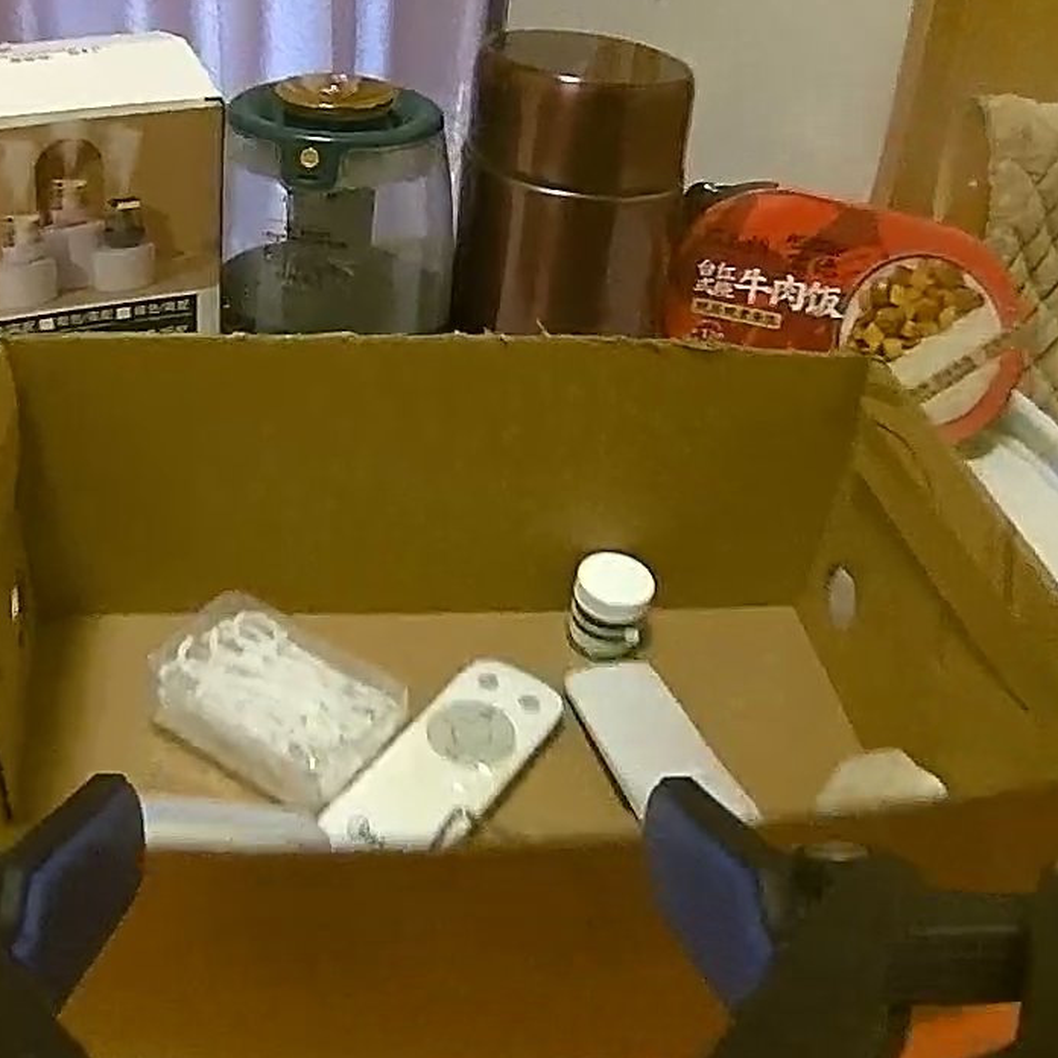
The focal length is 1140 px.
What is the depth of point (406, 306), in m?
0.54
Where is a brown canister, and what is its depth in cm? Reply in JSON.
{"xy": [575, 161], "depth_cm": 49.8}
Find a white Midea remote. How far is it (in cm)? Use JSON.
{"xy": [482, 731], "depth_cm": 39.5}
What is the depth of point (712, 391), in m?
0.41
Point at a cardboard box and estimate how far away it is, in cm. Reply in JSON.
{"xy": [414, 497], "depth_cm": 42.6}
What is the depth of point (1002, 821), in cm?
24.3
